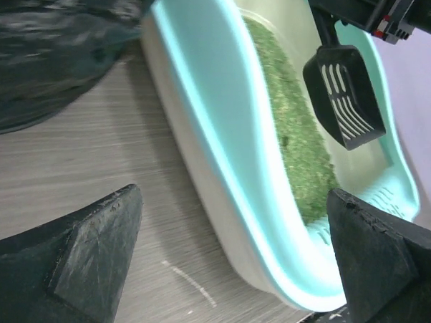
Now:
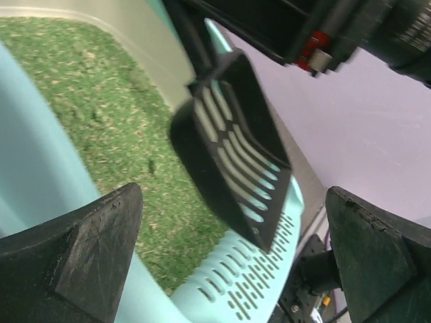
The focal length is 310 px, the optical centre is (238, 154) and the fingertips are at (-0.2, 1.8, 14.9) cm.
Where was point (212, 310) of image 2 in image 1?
[325, 250]
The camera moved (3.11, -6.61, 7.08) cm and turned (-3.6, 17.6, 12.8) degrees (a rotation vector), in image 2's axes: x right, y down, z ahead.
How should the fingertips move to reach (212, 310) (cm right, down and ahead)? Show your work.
In image 1: (325, 250)
Lens distortion: small
Corrected for the turn = (325, 250) rotated by (3.6, -17.6, -12.8) degrees = (243, 215)
Disparity in y = 215 − 310 = -95 px
Pixels from centre = 215 − 154 = 61 px
Depth = (focal length × move down − pixels from centre × move ahead) / disparity = (310 × (-6.61) − 61 × 7.08) / (-95) = (-2049.1 − 431.88) / (-95) = -2480.98 / (-95) = 26.1 cm
Right of the camera = (x − centre x) × depth / focal length = (212 − 238) × 26.1 / 310 = -2.2 cm
Down from the camera = (y − centre y) × depth / focal length = (310 − 154) × 26.1 / 310 = 13.1 cm
Offset = (right, down, depth) − fingertips = (-2.2, 13.1, 26.1) − (-0.2, 1.8, 14.9) = (-2.0, 11.3, 11.2) cm
If I closed now, would that point be between the fingertips? no
